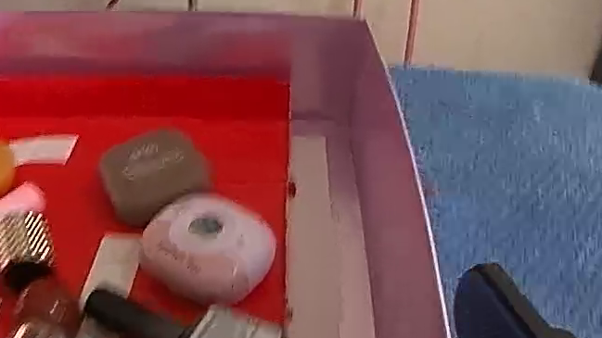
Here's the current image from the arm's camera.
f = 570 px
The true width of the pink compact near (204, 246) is 5.0 cm.
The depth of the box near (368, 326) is 20.9 cm.
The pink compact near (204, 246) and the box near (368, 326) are 7.3 cm apart.
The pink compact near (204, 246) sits 21.3 cm from the camera.
